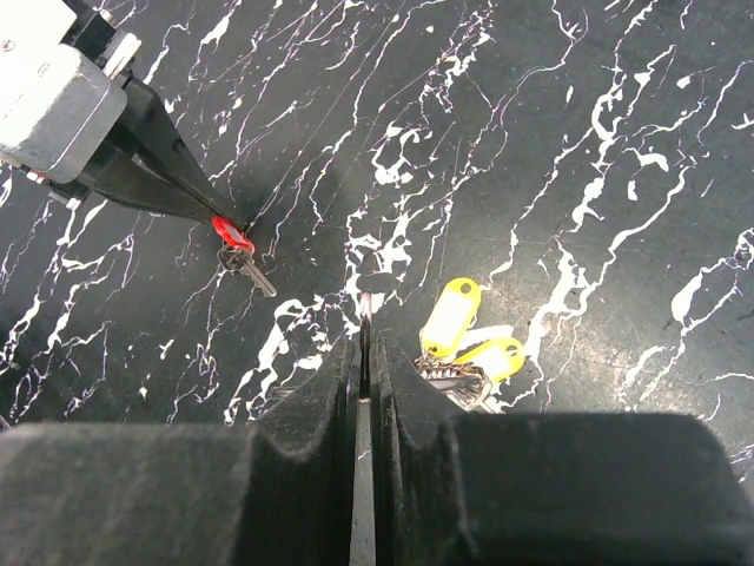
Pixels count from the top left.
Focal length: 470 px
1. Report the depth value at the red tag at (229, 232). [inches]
It's about 11.8 in away.
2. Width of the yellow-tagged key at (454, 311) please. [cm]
That'd be about 2.2 cm.
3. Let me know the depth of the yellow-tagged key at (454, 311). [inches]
Estimated at 10.5 in.
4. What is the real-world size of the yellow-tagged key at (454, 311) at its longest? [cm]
4.9 cm end to end.
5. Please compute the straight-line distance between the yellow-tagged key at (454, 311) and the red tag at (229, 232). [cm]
approx 15.2 cm
